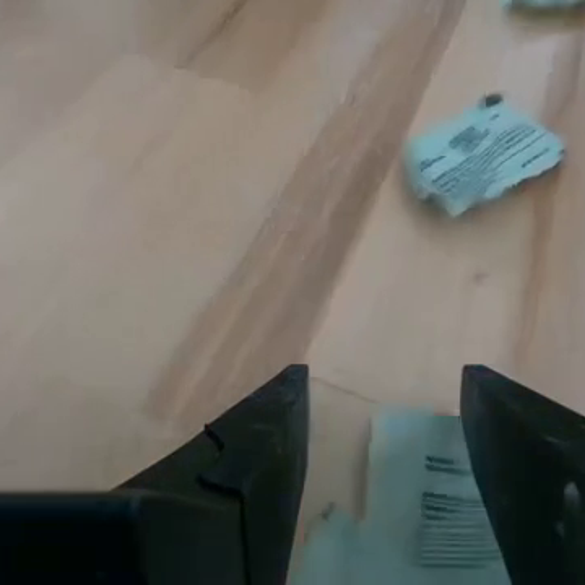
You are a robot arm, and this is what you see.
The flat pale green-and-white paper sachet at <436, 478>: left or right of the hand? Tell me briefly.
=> Right, as far as I can tell.
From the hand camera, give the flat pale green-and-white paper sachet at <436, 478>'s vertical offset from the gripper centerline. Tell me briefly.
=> 1.6 centimetres down in the wrist view.
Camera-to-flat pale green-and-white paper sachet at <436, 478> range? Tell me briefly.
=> It's about 10.5 centimetres away.
